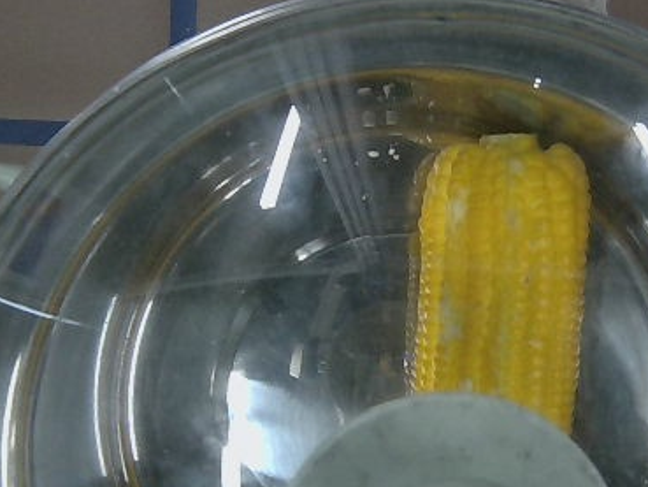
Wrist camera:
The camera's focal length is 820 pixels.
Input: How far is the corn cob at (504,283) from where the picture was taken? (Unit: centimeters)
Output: Depth: 22.7 cm.
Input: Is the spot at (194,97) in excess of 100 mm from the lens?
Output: yes
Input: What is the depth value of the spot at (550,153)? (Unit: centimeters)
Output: It's roughly 23.1 cm from the lens.
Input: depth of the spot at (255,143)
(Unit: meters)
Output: Somewhere near 0.228 m.
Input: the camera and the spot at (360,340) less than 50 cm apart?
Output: yes
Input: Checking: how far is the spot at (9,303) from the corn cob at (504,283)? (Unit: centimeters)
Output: Estimated: 12.9 cm.
